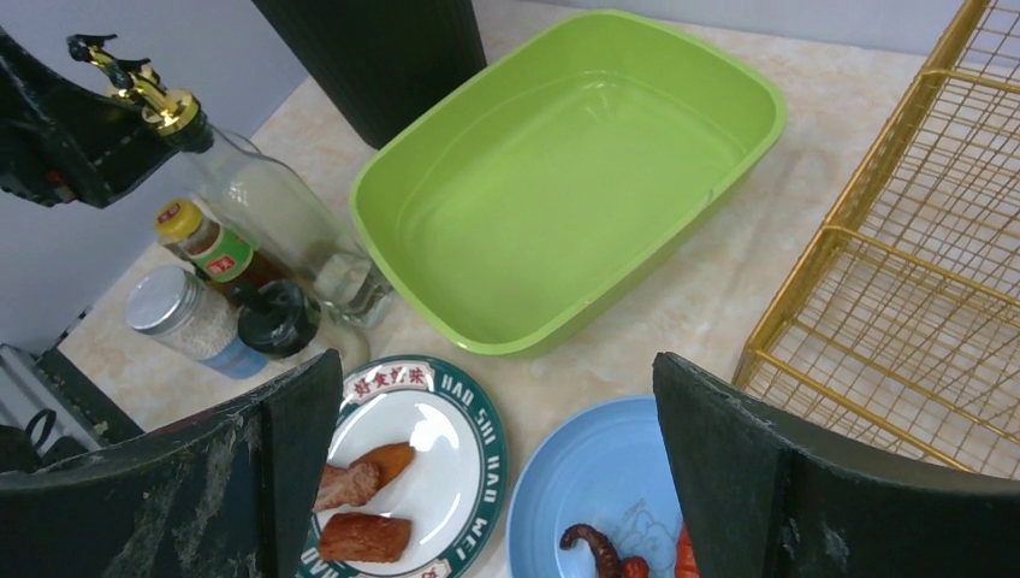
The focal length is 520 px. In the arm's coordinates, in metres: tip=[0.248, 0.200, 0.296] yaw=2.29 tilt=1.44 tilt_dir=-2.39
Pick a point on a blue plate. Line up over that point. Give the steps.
Blue plate: pixel (597, 481)
Going straight down, the gripper lands at: (595, 521)
Offset right in the picture ≈ 0.004 m
Offset up in the picture ≈ 0.027 m
Picture right, in the arm's axes = (cos(yaw), sin(yaw)) = (cos(2.29), sin(2.29)) = (-0.659, 0.752)
Picture up, in the arm's axes = (-sin(yaw), cos(yaw)) = (-0.752, -0.659)
Move = offset right · picture right + offset up · picture up = 0.004 · (-0.659, 0.752) + 0.027 · (-0.752, -0.659) = (-0.023, -0.015) m
Goal = tip + move = (0.248, 0.200) + (-0.023, -0.015) = (0.225, 0.185) m
Length of the move = √((-0.023)² + (-0.015)²) = 0.027 m
Lined up to begin with (within 0.02 m)? 0.027 ≥ 0.02, so no
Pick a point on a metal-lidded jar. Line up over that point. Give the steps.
Metal-lidded jar: pixel (178, 312)
Going straight down, the gripper lands at: (595, 521)
Offset right in the picture ≈ -0.290 m
Offset up in the picture ≈ 0.136 m
Picture right, in the arm's axes = (cos(yaw), sin(yaw)) = (cos(2.29), sin(2.29)) = (-0.659, 0.752)
Picture up, in the arm's axes = (-sin(yaw), cos(yaw)) = (-0.752, -0.659)
Move = offset right · picture right + offset up · picture up = -0.290 · (-0.659, 0.752) + 0.136 · (-0.752, -0.659) = (0.089, -0.308) m
Goal = tip + move = (0.248, 0.200) + (0.089, -0.308) = (0.337, -0.108) m
Length of the move = √(0.089² + (-0.308)²) = 0.321 m
Lined up to begin with (within 0.02 m)? 0.321 ≥ 0.02, so no
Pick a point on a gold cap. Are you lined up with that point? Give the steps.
Gold cap: pixel (178, 217)
Going straight down, the gripper lands at: (595, 521)
Offset right in the picture ≈ -0.268 m
Offset up in the picture ≈ 0.186 m
Picture right, in the arm's axes = (cos(yaw), sin(yaw)) = (cos(2.29), sin(2.29)) = (-0.659, 0.752)
Picture up, in the arm's axes = (-sin(yaw), cos(yaw)) = (-0.752, -0.659)
Move = offset right · picture right + offset up · picture up = -0.268 · (-0.659, 0.752) + 0.186 · (-0.752, -0.659) = (0.037, -0.324) m
Goal = tip + move = (0.248, 0.200) + (0.037, -0.324) = (0.285, -0.124) m
Length of the move = √(0.037² + (-0.324)²) = 0.326 m
Lined up (within 0.02 m)? 0.326 ≥ 0.02, so no
